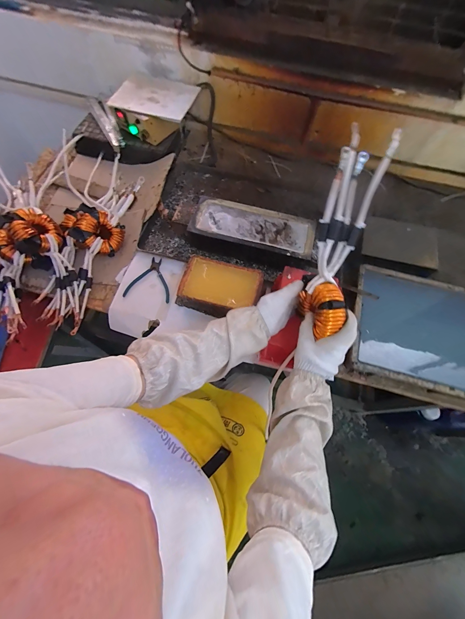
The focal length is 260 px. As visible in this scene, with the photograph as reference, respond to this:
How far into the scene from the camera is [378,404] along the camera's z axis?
1118 millimetres

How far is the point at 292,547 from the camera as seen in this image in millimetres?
286

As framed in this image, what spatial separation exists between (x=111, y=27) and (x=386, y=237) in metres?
1.125

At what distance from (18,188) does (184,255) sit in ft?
1.691

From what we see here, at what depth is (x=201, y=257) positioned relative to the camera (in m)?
0.686

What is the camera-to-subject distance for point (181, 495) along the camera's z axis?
0.264 meters

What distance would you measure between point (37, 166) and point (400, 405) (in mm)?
1642

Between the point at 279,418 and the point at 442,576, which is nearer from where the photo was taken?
the point at 279,418

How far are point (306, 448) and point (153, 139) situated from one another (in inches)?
39.16

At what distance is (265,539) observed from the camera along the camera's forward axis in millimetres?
288

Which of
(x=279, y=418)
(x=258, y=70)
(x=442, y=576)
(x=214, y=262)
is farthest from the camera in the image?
(x=442, y=576)

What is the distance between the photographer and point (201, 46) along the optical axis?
2.778 ft

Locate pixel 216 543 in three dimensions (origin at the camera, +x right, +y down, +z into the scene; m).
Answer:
(-0.015, 0.225, 0.246)

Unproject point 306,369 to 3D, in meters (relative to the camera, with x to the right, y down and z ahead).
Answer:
(0.128, 0.104, 0.446)

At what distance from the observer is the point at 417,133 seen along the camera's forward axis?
2.817 ft

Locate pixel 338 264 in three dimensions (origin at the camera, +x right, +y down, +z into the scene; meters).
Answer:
(0.190, -0.080, 0.459)

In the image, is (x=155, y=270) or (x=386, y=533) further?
(x=386, y=533)

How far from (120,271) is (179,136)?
0.594 meters

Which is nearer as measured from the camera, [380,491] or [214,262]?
[214,262]

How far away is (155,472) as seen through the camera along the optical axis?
268 millimetres

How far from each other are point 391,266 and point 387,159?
1.289ft

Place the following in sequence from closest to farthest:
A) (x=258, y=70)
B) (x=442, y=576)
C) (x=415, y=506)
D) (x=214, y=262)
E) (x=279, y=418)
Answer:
(x=279, y=418), (x=214, y=262), (x=258, y=70), (x=442, y=576), (x=415, y=506)

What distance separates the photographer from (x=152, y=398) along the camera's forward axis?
410 millimetres
